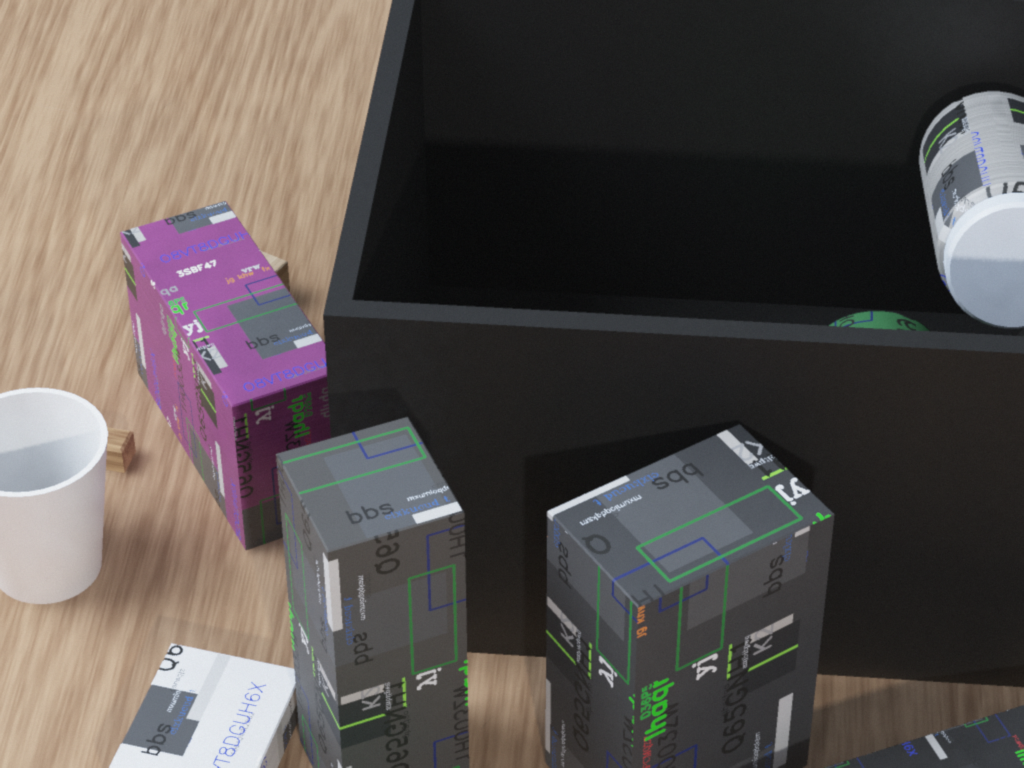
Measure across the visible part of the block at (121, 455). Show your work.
Actual size ≈ 2.3 cm
Edges: (121, 429), (121, 471)
Size in the image = 471 - 429 = 42 px
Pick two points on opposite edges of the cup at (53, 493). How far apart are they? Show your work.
Actual size ≈ 11.1 cm
Edges: (53, 389), (53, 602)
Size in the image = 602 - 389 = 213 px
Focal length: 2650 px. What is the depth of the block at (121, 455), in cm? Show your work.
Distance = focal length · actual size / size in the image = 2650 · 2.3 / 42 = 145.1 cm
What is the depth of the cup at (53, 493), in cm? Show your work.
Distance = focal length · actual size / size in the image = 2650 · 11.1 / 213 = 138.1 cm
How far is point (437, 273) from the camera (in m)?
1.56
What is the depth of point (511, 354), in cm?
121.8
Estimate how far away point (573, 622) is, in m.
1.21
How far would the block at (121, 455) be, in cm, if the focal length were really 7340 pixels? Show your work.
Distance = focal length · actual size / size in the image = 7340 · 2.3 / 42 = 402.0 cm
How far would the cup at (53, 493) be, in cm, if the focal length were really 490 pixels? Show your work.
Distance = focal length · actual size / size in the image = 490 · 11.1 / 213 = 25.5 cm
